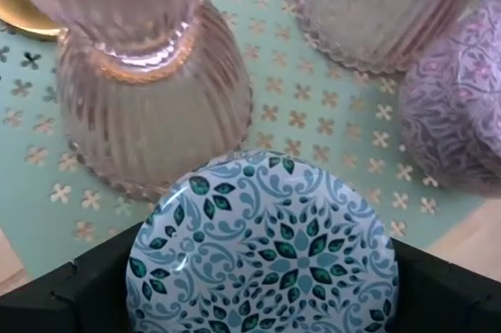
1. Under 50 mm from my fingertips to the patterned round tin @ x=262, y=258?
yes
